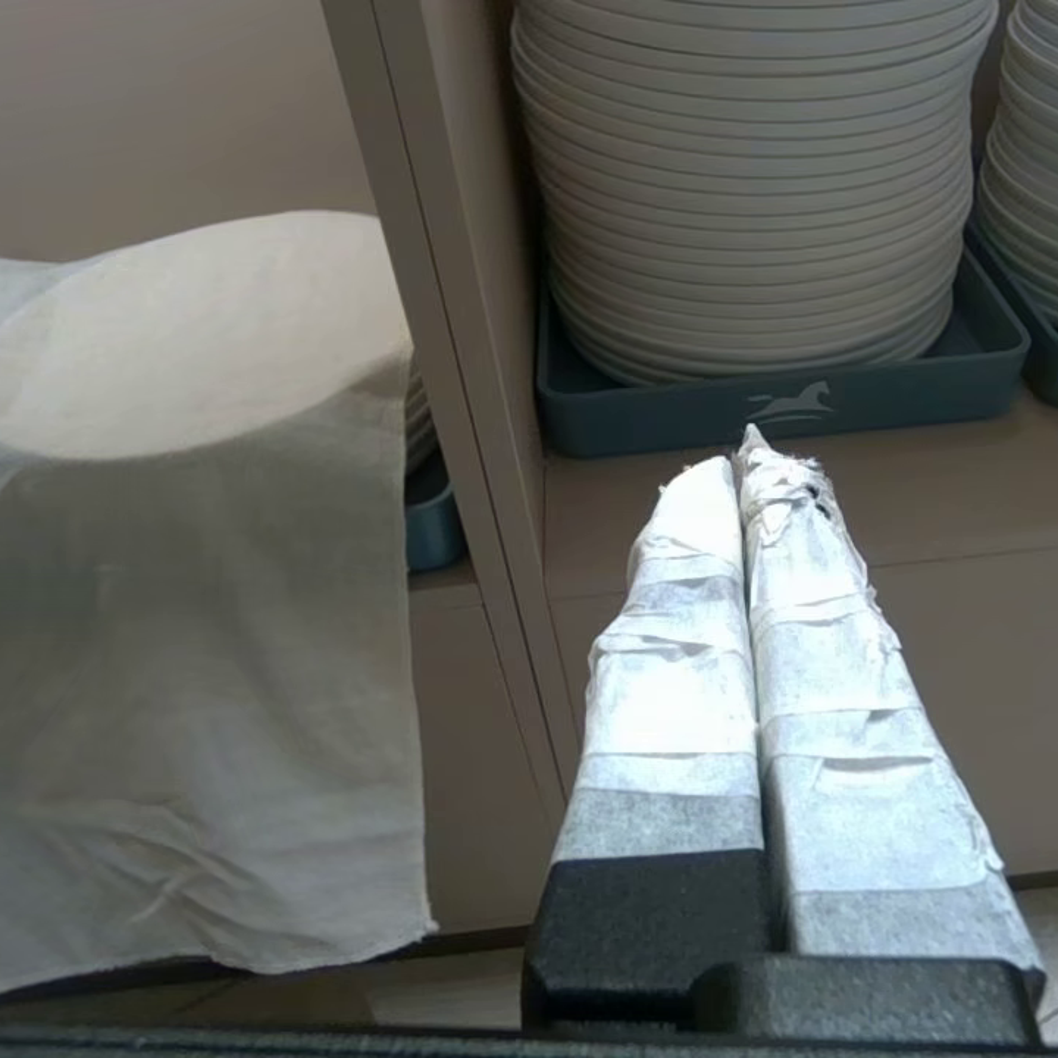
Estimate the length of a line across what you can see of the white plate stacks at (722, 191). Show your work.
True size ≈ 22.3 cm
Opposite edges: (541, 191), (972, 191)
Size in the image = 972 − 541 = 431 px
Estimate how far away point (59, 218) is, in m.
0.64
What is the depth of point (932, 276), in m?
0.49
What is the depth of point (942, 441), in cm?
49.7
